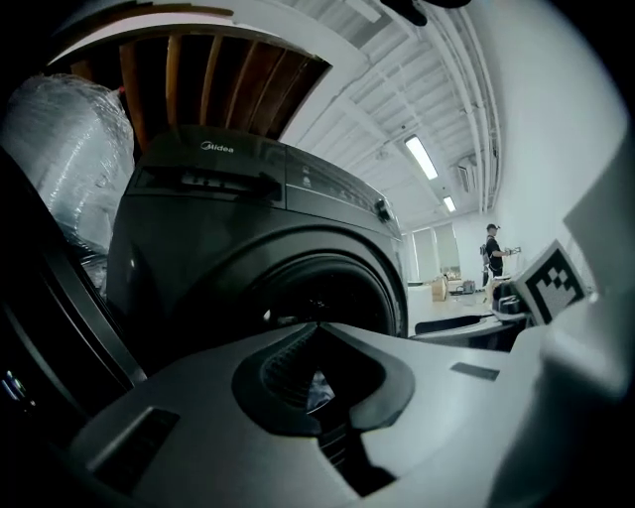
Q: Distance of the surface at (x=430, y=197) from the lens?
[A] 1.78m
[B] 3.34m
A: B
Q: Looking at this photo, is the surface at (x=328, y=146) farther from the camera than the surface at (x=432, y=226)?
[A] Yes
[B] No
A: B
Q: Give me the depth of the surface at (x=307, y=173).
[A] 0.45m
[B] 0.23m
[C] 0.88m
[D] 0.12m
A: B
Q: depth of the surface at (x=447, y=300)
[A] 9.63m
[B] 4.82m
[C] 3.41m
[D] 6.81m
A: C
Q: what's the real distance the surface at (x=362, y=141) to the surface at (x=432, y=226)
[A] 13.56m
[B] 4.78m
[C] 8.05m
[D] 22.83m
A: B
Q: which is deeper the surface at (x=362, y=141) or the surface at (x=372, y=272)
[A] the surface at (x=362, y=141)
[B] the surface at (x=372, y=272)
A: A
